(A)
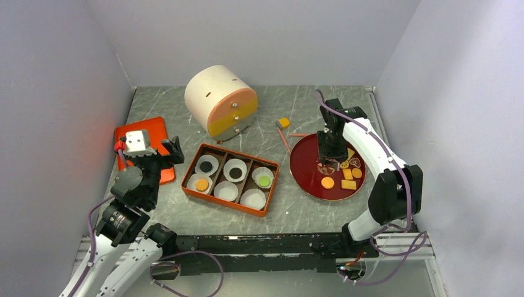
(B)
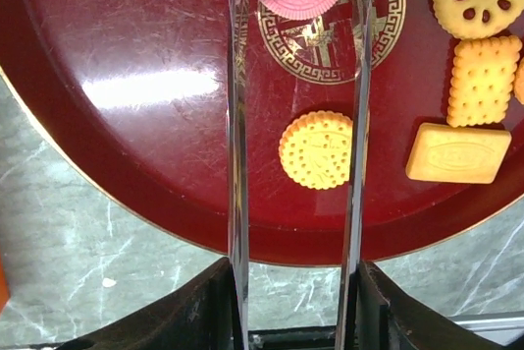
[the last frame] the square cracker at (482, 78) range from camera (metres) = 0.22
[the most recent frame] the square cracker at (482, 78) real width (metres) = 0.03
